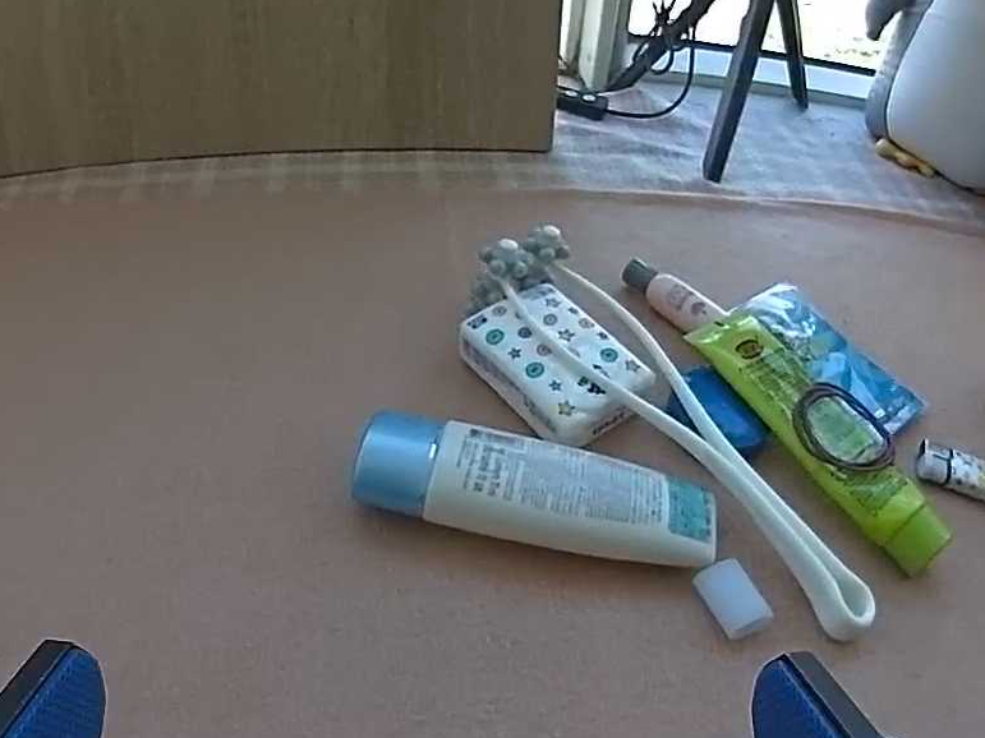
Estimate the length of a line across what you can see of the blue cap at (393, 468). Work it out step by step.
Real size ~ 3.8 cm
Edges: (384, 508), (406, 414)
Size in the image = sqrt((406 - 384)**2 + (508 - 414)**2) = 97 px
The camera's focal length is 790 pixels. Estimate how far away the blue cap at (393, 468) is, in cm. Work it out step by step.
Depth = focal length * real size / size in the image = 790 * 3.8 / 97 = 30.9 cm
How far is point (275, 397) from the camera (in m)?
0.356
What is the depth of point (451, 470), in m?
0.294
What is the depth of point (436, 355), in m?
0.375
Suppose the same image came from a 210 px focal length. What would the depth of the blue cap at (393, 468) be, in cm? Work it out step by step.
Depth = focal length * real size / size in the image = 210 * 3.8 / 97 = 8.2 cm
